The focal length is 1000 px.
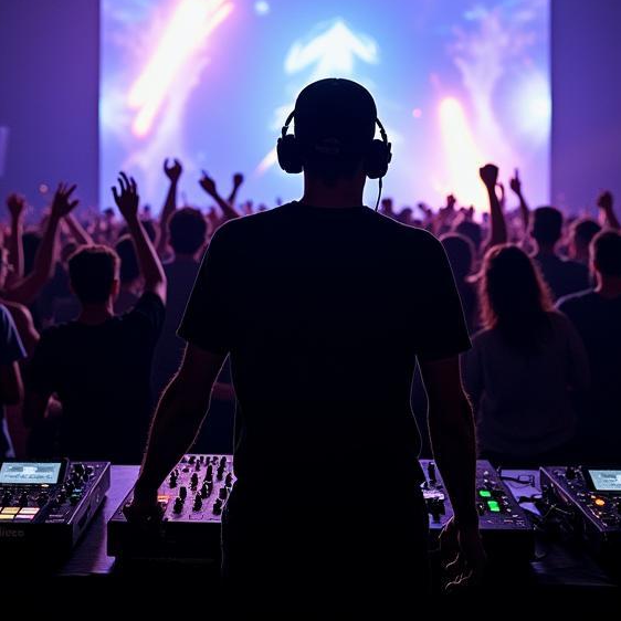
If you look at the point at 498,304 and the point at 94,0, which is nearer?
the point at 498,304

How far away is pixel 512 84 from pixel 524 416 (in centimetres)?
1376

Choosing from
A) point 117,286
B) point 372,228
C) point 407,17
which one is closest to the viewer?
point 372,228

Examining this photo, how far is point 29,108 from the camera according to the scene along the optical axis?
56.8 ft

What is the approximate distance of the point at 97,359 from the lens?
9.95 feet

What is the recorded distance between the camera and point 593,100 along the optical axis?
674 inches

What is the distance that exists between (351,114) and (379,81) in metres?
14.9

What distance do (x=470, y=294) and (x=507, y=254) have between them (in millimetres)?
1127

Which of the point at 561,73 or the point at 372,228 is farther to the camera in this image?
the point at 561,73

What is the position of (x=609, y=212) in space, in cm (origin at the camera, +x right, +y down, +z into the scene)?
(157, -52, 521)

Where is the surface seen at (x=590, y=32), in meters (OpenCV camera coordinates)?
(4.85, -4.81, 16.99)

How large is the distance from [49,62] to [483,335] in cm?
1552

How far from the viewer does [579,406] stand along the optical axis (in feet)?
12.0

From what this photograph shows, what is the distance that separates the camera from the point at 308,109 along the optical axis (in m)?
1.72

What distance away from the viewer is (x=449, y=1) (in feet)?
53.0

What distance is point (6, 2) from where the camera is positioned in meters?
17.1

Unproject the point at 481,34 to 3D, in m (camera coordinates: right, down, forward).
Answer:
(2.80, -4.53, 16.13)

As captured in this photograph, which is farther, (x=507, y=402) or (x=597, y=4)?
(x=597, y=4)

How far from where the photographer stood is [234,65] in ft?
53.3

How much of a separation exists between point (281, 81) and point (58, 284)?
38.3 feet

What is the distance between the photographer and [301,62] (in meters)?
16.3

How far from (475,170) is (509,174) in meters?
0.56

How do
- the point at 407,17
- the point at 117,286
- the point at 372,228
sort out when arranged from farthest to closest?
the point at 407,17 > the point at 117,286 > the point at 372,228
